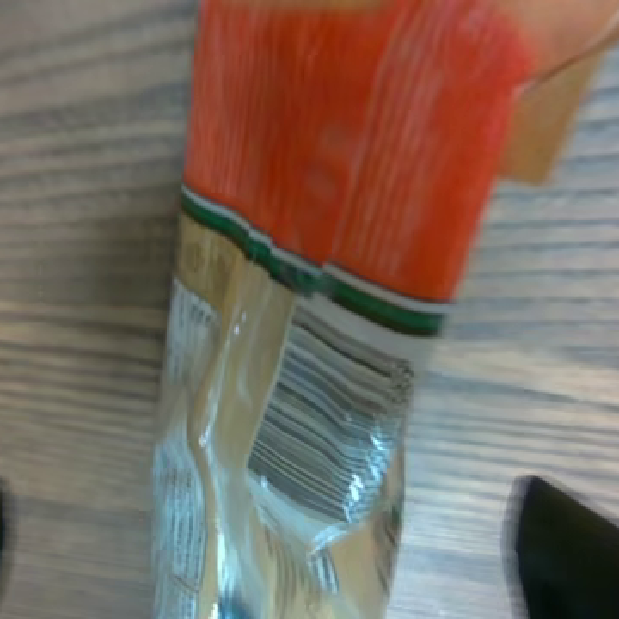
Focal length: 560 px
lateral correction for the black barcode at <336, 411>	Right
gripper-frame in-plane TCP move to the packet	Right by 2 cm, up by 6 cm
